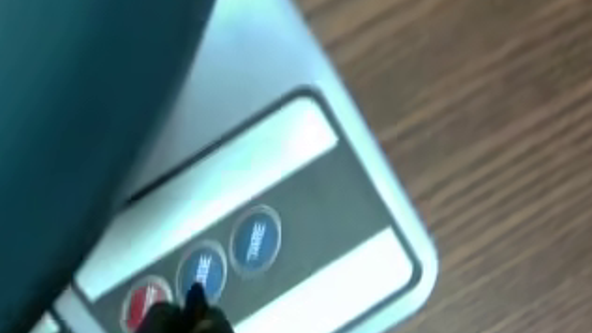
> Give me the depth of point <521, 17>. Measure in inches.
The camera is 6.4 in from point <521, 17>.
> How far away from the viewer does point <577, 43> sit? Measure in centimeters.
16.8 cm or so.
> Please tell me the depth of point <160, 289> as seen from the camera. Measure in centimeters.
Approximately 13.5 cm.
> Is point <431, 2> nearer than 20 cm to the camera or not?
yes
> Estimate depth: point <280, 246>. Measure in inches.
Looks like 5.5 in.
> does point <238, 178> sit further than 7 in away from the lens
no
